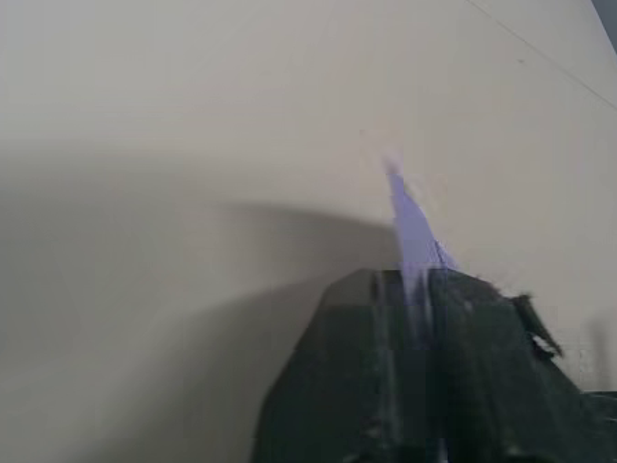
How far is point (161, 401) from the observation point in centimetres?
8.3

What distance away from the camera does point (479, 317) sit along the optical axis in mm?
70

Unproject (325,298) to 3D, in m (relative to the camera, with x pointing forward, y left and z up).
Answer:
(0.079, -0.003, -0.010)

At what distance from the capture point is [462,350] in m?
0.065

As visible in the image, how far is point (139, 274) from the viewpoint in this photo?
0.300ft

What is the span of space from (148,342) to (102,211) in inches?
0.92

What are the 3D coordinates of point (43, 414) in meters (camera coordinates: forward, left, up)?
(0.075, 0.035, -0.024)

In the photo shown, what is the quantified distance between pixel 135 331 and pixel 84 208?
0.072 feet

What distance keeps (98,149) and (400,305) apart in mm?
59

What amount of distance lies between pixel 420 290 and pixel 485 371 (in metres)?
0.020

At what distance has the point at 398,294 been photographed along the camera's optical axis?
7.8 cm

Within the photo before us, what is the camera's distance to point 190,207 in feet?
0.342

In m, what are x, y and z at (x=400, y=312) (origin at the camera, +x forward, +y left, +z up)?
(0.074, -0.013, -0.011)

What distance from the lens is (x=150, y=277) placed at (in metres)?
0.092

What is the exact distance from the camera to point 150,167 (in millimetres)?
103

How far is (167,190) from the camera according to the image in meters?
0.103
